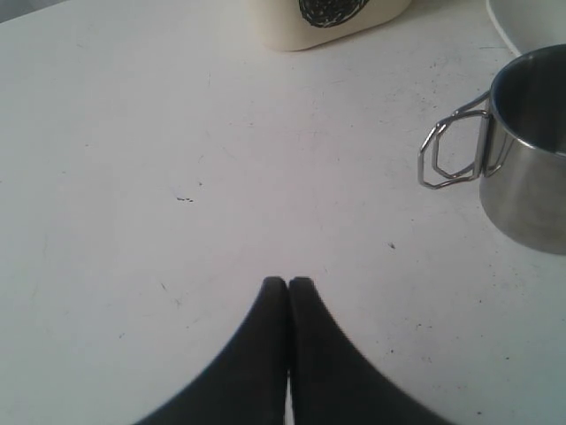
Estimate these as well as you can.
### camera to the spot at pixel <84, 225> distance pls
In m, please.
In this image, the depth of the spot at pixel <84, 225> is roughly 0.321 m.

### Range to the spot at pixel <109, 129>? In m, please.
The estimated depth of the spot at pixel <109, 129> from the camera is 0.395 m.

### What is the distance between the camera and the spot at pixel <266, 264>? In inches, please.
The camera sees the spot at pixel <266, 264> at a depth of 10.5 in.

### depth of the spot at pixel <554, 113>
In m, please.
The distance from the camera to the spot at pixel <554, 113> is 0.239 m.

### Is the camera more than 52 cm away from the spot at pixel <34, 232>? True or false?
False

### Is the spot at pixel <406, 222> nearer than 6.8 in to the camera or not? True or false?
False

